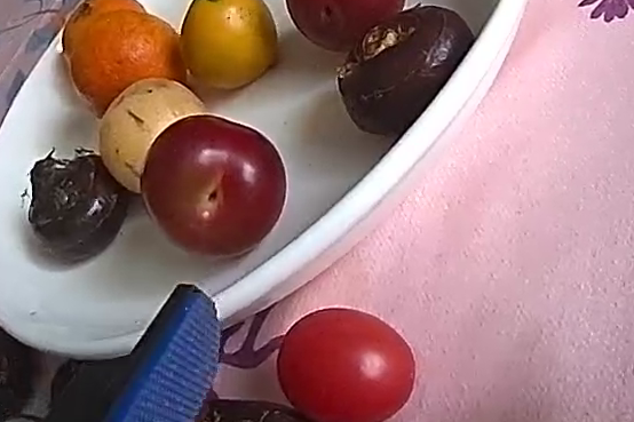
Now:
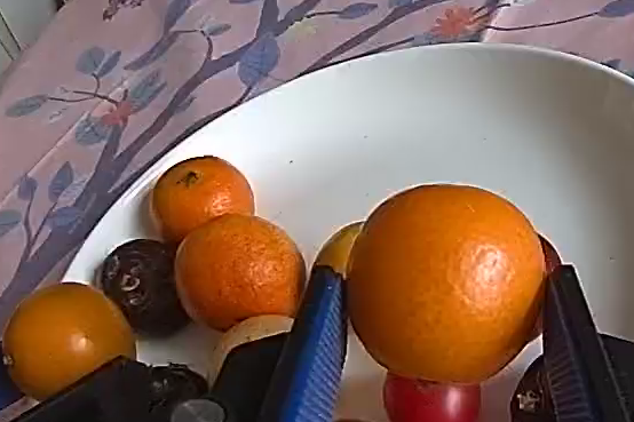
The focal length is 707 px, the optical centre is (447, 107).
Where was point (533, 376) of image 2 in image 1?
[353, 52]
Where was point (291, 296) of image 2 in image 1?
[165, 62]
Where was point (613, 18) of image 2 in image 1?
out of view
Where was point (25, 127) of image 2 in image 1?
out of view
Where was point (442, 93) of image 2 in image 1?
out of view
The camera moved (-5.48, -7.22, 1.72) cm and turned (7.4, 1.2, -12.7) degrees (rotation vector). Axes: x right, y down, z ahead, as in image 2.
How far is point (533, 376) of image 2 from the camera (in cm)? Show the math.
Same point in image 1: (353, 52)
Lens distortion: too large to triangulate
Depth ≈ 18.7 cm
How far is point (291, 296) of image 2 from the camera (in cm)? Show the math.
Same point in image 1: (165, 62)
Lens distortion: too large to triangulate
Depth ≈ 23.1 cm
